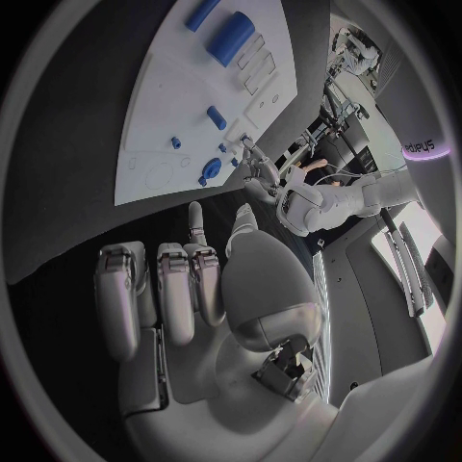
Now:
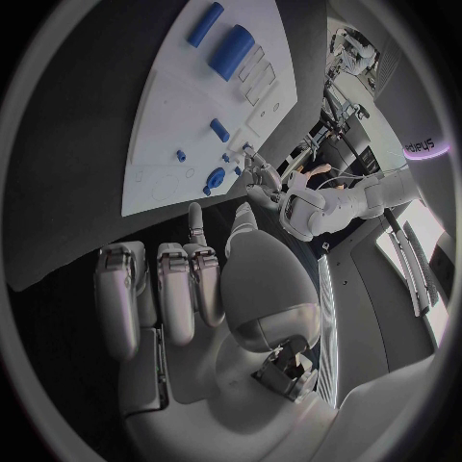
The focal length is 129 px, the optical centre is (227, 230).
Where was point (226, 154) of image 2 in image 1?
[223, 144]
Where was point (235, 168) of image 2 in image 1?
[232, 160]
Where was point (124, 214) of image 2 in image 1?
[117, 203]
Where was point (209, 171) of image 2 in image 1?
[205, 161]
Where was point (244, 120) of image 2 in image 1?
[243, 110]
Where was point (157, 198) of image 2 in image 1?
[151, 187]
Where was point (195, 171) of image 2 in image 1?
[191, 160]
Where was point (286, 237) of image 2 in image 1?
[282, 232]
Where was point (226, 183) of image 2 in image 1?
[223, 174]
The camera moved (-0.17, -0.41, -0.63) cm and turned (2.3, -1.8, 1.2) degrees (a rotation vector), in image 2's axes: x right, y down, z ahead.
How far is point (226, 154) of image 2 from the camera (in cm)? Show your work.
Match in image 1: (223, 144)
Lens distortion: too large to triangulate
Estimated depth: about 30.8 cm
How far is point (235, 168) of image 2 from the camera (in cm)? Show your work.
Match in image 1: (232, 160)
Lens distortion: too large to triangulate
Estimated depth: about 40.7 cm
